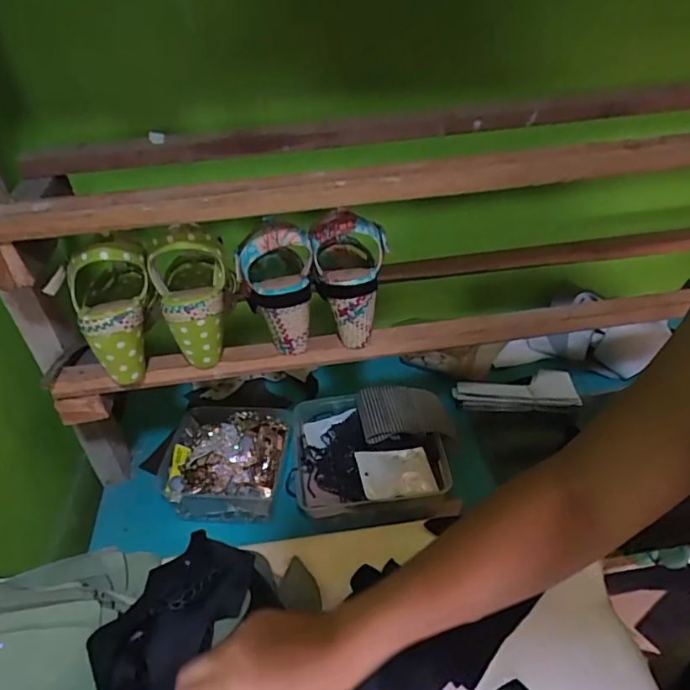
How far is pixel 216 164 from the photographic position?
0.631 m

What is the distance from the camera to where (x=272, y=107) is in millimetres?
739

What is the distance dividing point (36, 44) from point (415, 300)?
0.655m

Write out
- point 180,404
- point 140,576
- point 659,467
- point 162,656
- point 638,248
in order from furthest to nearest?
point 180,404, point 638,248, point 140,576, point 162,656, point 659,467

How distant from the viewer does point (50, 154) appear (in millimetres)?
595

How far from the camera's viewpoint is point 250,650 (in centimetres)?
34.3

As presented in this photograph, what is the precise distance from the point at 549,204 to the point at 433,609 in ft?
2.461

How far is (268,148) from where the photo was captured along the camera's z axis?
62.3 centimetres

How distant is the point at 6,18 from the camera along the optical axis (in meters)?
0.616

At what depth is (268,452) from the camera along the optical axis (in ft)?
2.377

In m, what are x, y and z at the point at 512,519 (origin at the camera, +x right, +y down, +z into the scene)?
(0.114, 0.119, 0.361)

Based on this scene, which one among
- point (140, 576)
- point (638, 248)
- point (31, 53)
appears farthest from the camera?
point (638, 248)

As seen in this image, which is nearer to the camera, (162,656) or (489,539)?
(489,539)

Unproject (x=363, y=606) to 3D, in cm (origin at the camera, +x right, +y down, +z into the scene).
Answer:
(1.3, 18.1, 36.6)

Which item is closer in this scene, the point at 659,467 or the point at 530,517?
the point at 659,467

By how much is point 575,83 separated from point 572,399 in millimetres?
446

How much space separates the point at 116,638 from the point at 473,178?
0.504 meters

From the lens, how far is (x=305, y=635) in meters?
0.352

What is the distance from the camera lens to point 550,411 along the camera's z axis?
83.9cm

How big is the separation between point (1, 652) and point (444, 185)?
536 millimetres

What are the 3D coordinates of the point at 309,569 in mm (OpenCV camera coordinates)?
(-34, 215, 508)

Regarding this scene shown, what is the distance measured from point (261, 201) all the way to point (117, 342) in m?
0.204

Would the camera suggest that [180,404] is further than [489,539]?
Yes
